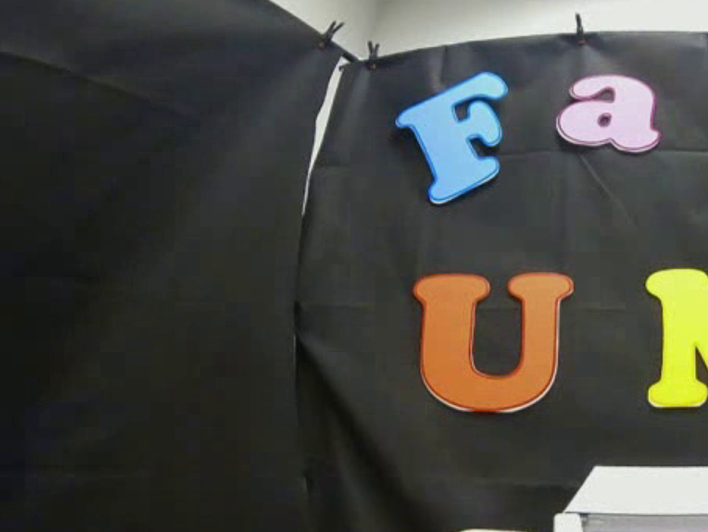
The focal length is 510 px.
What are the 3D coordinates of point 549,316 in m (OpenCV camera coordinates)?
(0.366, 0.107, 0.882)

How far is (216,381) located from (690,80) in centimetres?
122.2

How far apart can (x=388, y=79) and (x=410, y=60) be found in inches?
3.41

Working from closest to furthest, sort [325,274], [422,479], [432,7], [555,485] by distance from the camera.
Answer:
1. [555,485]
2. [422,479]
3. [325,274]
4. [432,7]

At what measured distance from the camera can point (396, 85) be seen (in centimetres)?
125.7

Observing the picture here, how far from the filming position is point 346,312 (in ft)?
3.399

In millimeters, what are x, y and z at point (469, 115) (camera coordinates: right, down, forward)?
(240, -407, 1124)

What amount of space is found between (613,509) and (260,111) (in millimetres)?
1062

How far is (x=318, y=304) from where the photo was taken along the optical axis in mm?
1056

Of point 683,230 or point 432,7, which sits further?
point 432,7

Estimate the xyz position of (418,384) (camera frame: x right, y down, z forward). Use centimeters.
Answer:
(12.1, 26.1, 95.6)

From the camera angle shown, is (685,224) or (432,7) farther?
(432,7)

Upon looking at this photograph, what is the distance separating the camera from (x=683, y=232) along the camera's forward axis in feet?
2.639

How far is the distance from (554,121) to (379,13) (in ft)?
3.161

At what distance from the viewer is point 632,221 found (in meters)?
0.864

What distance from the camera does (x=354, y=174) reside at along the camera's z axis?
116.4cm

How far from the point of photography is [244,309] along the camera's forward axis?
3.159 feet

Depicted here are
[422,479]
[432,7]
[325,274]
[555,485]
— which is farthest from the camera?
[432,7]

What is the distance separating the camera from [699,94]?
87.8 centimetres

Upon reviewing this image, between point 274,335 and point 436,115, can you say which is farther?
point 436,115

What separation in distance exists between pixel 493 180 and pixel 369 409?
0.593m

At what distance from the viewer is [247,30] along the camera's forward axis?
1.065m

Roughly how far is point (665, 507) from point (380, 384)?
635 mm
